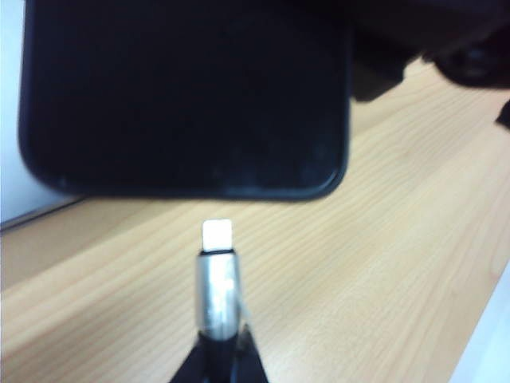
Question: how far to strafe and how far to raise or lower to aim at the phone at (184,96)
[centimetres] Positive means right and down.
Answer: [-1, -6]

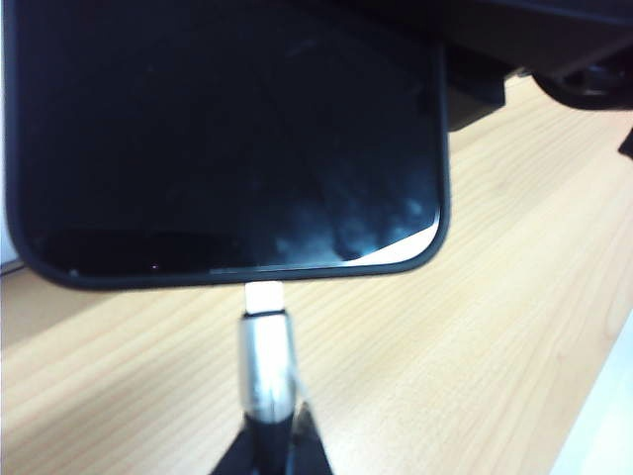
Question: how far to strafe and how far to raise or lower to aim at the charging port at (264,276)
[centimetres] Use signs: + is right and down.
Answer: [0, -3]

